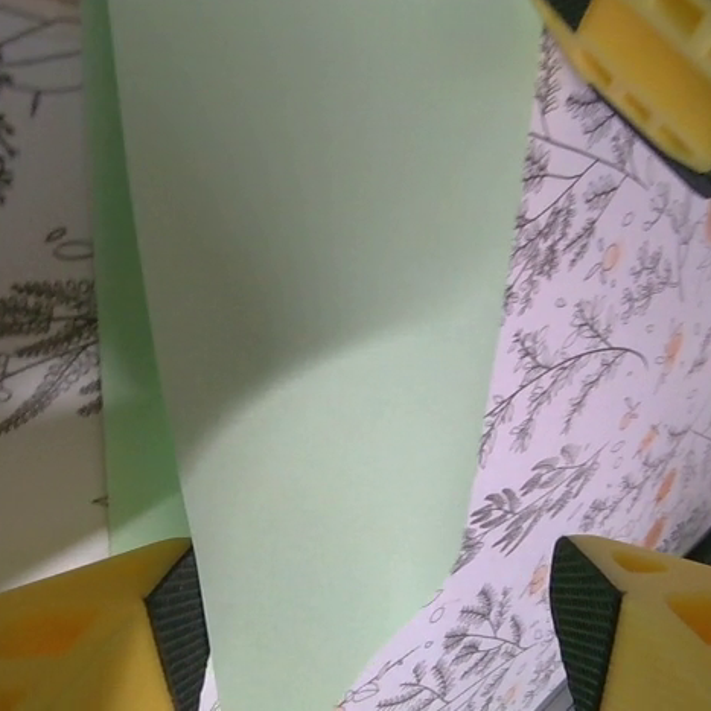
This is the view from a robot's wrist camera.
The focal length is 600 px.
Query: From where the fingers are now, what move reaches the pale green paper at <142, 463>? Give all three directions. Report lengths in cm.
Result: I can touch the pale green paper at <142, 463> with my fingertips by moving 4.1 centimeters left, 1.0 centimeters up and 1.3 centimeters forward.
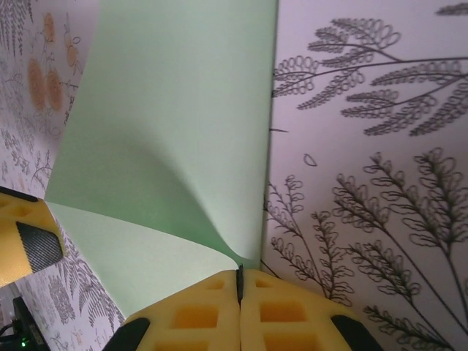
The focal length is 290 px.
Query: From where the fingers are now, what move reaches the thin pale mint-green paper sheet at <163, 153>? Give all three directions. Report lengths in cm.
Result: I can touch the thin pale mint-green paper sheet at <163, 153> with my fingertips by moving 3.1 centimeters left, 3.0 centimeters up and 4.2 centimeters forward.
